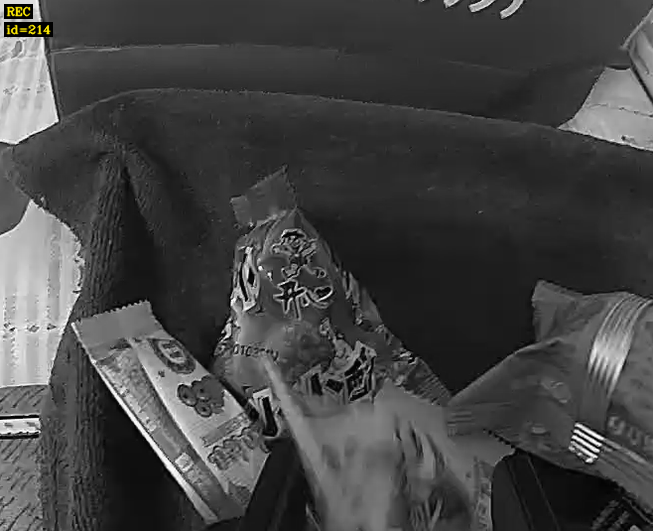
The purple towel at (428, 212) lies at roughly 227 mm from the camera.
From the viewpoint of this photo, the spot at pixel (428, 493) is 136 mm away.
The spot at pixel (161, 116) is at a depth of 194 mm.
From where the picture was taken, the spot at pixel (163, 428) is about 133 mm away.
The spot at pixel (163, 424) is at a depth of 133 mm.
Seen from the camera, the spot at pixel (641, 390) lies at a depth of 143 mm.
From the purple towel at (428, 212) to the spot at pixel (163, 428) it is 134 mm.
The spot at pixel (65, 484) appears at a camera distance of 128 mm.
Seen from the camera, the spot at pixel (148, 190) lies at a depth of 184 mm.
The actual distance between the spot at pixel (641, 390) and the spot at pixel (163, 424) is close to 121 mm.
